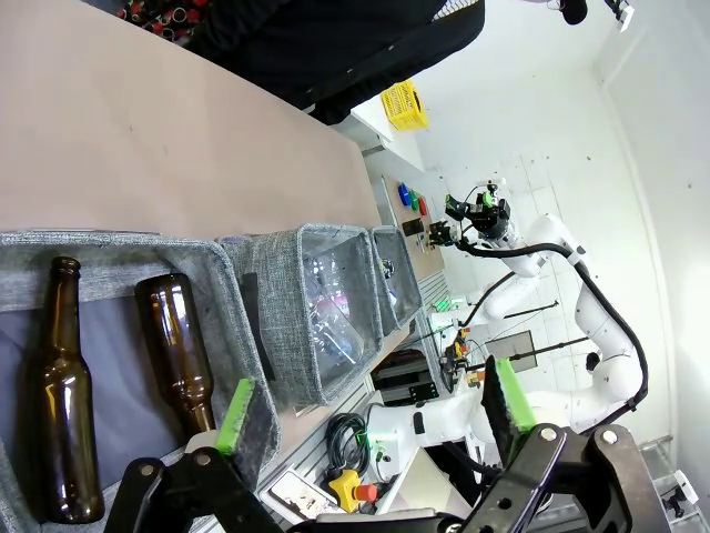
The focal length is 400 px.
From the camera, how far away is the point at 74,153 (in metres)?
0.311

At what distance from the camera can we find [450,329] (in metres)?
2.141

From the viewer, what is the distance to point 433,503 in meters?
1.127

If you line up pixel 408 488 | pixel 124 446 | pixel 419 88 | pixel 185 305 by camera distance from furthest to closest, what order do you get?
pixel 419 88 → pixel 408 488 → pixel 185 305 → pixel 124 446

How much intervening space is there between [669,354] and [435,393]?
8.230ft

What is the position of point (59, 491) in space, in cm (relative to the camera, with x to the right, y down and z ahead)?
(-21.3, 15.7, 20.1)

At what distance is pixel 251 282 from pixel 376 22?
591 mm

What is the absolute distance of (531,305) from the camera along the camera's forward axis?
10.815 ft

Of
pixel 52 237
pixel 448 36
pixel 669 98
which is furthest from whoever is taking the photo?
pixel 669 98

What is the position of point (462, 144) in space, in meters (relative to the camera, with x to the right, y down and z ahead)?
(0.967, -1.158, 3.438)

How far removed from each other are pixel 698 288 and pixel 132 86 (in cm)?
330.3

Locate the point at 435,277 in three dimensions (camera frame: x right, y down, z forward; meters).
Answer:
(0.532, 0.027, 2.638)

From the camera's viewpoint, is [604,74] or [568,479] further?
[604,74]

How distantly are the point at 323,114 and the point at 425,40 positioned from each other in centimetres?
35.5

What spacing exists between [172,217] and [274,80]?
20.54 inches

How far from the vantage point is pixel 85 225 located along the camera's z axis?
0.314 metres

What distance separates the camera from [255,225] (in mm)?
583

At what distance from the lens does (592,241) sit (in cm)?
304.7

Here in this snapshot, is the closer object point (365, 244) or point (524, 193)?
point (365, 244)

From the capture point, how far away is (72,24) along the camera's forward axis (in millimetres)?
308

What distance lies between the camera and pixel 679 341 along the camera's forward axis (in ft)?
8.616

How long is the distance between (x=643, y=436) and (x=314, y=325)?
13.121 ft

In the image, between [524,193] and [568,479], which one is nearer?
[568,479]
